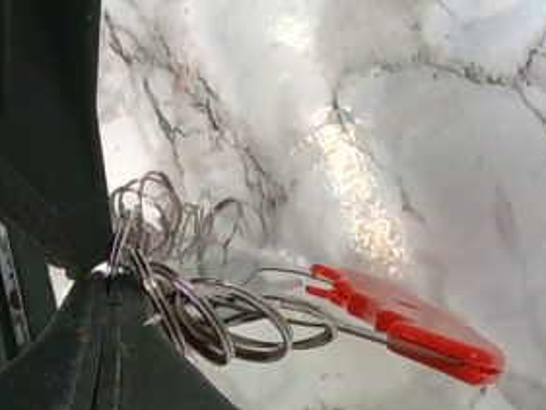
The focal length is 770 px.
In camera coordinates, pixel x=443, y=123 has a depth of 25.8 centimeters.
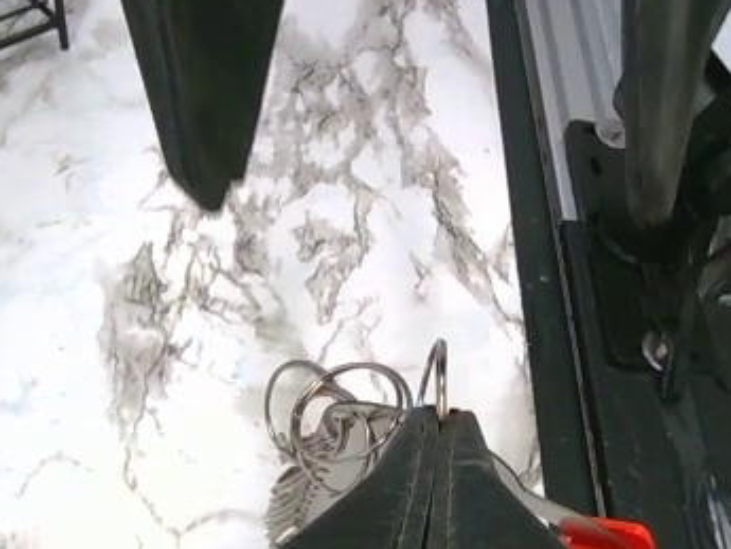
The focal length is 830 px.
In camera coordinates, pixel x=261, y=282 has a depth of 45.3 centimeters.
